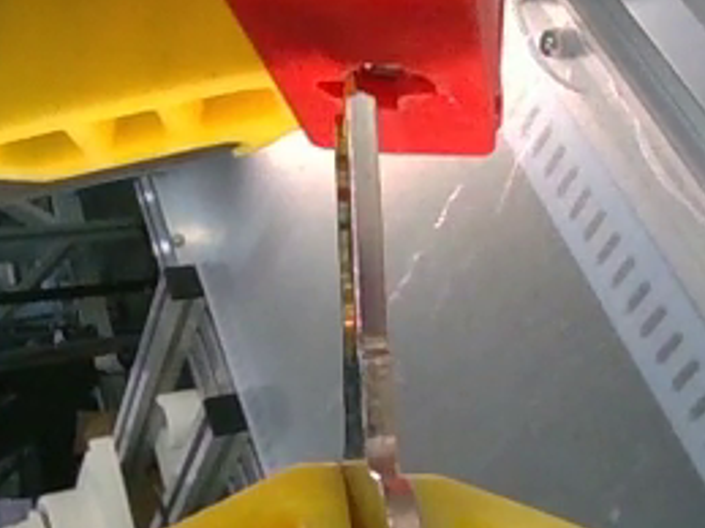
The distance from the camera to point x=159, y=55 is 12 cm.
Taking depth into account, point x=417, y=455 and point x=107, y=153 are 44 cm apart.
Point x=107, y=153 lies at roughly 13 cm from the camera.
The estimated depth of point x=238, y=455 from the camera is 80 cm.
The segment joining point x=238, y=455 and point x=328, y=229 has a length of 25 cm.
